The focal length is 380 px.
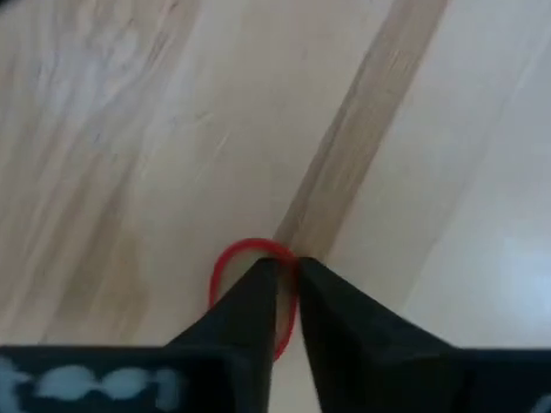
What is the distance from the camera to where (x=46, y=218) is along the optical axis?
3.22 inches

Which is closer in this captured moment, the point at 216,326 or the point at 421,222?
the point at 216,326

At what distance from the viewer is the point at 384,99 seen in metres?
0.088

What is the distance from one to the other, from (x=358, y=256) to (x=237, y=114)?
4.4cm

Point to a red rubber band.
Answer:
[240, 255]

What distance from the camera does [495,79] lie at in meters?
0.090

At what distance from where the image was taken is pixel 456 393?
0.040 meters

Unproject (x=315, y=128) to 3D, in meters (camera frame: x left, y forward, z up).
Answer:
(-0.009, 0.086, 0.017)

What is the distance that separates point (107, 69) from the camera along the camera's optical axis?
80mm

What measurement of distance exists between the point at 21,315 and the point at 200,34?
0.251 ft

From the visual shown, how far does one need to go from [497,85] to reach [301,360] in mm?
81

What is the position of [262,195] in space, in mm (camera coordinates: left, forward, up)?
(3, 86, 2)

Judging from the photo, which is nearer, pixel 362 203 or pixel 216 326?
pixel 216 326

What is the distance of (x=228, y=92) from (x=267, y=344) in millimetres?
53

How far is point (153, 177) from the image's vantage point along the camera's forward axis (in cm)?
8.2

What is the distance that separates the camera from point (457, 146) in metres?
0.092

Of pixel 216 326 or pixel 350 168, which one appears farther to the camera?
pixel 350 168

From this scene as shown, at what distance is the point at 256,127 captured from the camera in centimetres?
8.3
